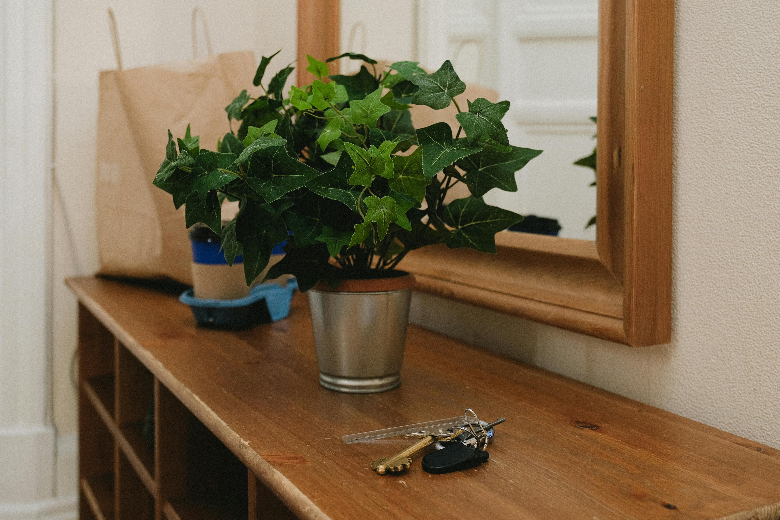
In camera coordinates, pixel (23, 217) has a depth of 71.3 inches.
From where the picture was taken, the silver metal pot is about 39.5 inches away.
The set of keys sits 34.5 inches from the camera.
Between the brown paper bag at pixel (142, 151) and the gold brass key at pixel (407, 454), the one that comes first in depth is the gold brass key.
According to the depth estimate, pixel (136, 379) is 56.8 inches from the camera.
